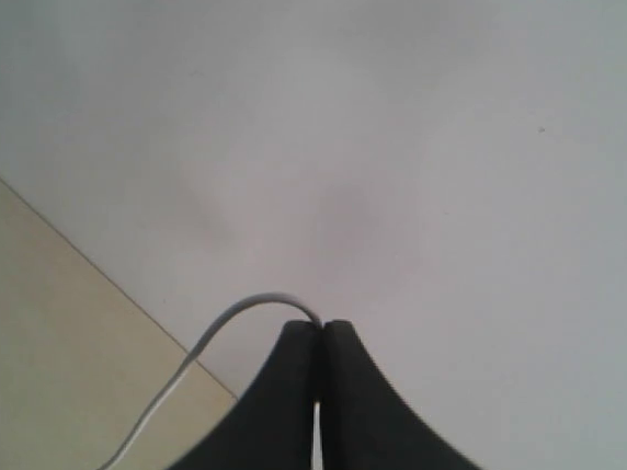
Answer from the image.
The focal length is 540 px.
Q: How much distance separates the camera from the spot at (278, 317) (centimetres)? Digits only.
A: 66.2
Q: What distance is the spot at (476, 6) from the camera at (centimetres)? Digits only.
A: 41.9
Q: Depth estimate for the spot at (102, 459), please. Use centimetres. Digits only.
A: 63.4
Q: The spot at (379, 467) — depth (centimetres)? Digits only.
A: 6.7
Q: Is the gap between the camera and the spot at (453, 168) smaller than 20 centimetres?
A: no
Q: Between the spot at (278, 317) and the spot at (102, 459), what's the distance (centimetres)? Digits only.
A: 25.4
